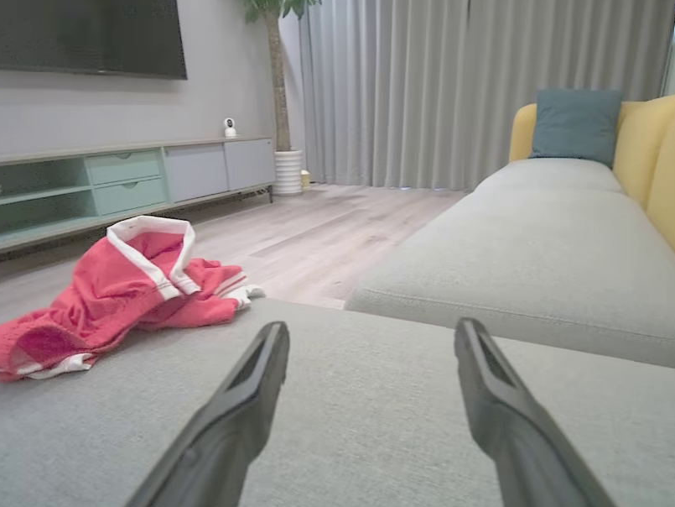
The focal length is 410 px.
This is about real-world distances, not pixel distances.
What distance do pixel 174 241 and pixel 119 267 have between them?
3.09 inches

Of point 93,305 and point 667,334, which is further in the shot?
point 667,334

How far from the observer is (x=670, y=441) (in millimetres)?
248

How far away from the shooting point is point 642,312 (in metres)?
0.516

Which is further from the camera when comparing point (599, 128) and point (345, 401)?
point (599, 128)

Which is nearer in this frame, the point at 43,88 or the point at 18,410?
the point at 18,410

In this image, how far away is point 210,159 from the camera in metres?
2.816

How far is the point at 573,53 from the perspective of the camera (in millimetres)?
3131

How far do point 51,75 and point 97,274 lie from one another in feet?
7.612

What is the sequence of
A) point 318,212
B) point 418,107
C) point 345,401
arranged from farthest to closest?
1. point 418,107
2. point 318,212
3. point 345,401

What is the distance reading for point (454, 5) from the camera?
343.9 centimetres

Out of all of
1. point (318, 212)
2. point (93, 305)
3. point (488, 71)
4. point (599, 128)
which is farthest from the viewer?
point (488, 71)

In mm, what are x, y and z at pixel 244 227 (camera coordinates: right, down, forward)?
(-574, -153, 2645)

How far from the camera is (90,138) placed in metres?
2.458

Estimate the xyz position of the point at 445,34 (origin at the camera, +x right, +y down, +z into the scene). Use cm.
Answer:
(89.2, -178.4, 352.4)

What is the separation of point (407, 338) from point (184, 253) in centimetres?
27.3

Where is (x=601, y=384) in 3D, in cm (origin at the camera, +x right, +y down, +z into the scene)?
(22.1, 10.8, 31.9)

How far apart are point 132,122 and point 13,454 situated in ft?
9.003

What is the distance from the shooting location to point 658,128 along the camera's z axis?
1.353m

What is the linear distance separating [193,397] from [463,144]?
3695 mm

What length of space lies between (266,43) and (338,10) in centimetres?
75.9

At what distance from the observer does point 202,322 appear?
0.474m

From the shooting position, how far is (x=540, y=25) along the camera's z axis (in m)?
3.199
